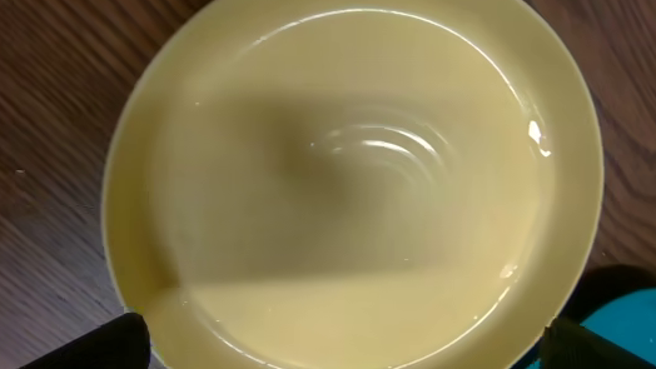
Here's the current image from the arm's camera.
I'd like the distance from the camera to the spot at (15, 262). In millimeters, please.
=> 168mm
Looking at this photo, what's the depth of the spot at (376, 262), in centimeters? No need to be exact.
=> 18cm
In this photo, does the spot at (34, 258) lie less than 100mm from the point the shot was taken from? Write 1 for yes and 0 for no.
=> 0
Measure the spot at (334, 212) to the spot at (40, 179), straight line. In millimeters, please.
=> 116mm
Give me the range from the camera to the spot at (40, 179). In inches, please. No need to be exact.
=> 6in
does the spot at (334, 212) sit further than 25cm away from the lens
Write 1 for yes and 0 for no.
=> 0
